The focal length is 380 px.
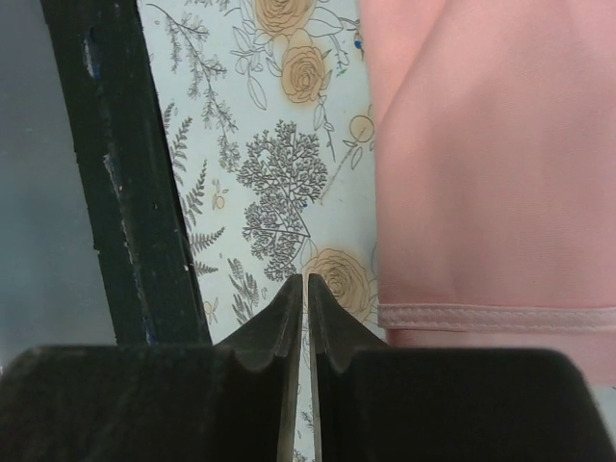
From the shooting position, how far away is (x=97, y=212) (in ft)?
1.05

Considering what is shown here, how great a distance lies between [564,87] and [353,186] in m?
0.09

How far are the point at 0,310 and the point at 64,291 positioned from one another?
0.23 m

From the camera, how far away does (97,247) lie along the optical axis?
0.33 m

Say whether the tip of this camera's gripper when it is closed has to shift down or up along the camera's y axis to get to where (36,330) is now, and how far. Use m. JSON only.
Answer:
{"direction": "down", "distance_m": 0.095}

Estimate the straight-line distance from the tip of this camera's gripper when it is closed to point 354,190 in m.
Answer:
0.05

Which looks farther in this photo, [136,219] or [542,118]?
[136,219]

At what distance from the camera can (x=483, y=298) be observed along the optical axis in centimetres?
11.2

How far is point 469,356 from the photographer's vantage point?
33mm

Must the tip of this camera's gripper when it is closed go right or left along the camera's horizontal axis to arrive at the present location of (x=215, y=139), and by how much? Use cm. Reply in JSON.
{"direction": "left", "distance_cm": 5.4}

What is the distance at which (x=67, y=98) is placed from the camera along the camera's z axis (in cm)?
32.2

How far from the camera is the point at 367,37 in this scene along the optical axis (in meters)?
0.15

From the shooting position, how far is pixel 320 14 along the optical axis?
174 millimetres

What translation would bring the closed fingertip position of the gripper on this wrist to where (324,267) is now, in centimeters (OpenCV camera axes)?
(1.0, -0.3, 4.4)

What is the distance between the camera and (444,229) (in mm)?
120

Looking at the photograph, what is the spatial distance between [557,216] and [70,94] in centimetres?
36.5

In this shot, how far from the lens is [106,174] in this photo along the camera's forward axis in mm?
302

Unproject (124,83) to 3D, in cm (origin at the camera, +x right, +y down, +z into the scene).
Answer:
(-13.3, -11.0, 27.1)

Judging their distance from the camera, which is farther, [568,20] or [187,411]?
[568,20]

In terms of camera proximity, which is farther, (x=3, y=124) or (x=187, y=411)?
(x=3, y=124)

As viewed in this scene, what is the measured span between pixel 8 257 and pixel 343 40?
20.03 inches

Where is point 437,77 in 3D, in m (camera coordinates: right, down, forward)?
(0.043, -0.052, 0.124)

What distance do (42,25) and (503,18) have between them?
0.39 m

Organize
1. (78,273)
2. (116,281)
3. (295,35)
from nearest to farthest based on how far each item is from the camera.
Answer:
(295,35) → (116,281) → (78,273)

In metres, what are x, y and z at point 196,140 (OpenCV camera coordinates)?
(-0.069, -0.059, 0.235)

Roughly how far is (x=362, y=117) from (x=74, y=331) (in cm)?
37.3

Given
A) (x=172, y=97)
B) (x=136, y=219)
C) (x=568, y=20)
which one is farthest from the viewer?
(x=136, y=219)
